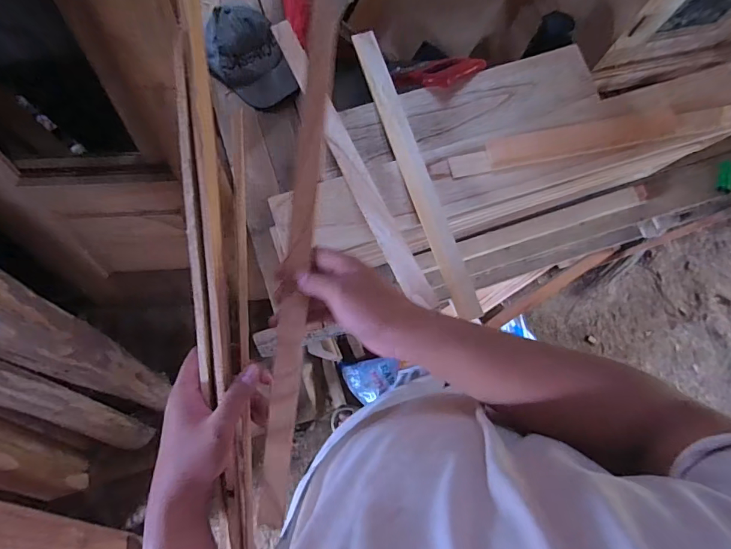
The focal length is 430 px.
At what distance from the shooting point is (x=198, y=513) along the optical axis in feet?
1.315

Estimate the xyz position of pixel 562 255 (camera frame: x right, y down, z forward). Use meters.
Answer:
(0.434, -0.043, 0.940)

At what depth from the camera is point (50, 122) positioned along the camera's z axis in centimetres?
127.0

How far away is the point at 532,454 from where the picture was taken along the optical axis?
322 millimetres

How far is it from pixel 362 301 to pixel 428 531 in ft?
0.612

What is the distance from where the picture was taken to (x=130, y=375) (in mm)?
1108

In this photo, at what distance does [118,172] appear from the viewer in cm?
101.1

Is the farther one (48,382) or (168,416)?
(48,382)

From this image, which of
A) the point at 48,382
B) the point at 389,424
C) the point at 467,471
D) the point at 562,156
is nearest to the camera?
the point at 467,471

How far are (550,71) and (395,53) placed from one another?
0.290 meters

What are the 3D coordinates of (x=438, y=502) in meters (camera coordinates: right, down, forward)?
(0.049, 0.152, 0.292)

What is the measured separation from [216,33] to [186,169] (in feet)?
2.219

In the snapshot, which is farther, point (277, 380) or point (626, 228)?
point (626, 228)

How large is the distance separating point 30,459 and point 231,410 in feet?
3.783

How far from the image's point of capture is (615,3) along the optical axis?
30.87 inches

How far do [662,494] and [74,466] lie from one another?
1.533 m

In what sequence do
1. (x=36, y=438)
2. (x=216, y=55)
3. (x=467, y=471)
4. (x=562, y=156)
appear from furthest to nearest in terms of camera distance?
1. (x=36, y=438)
2. (x=216, y=55)
3. (x=562, y=156)
4. (x=467, y=471)

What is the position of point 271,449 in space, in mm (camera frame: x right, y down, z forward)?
(-94, 176, 441)

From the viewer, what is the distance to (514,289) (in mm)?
1438

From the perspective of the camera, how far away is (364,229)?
63.2 cm

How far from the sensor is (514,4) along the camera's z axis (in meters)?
0.864

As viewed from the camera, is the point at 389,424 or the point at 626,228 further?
the point at 626,228

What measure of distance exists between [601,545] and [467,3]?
35.18 inches
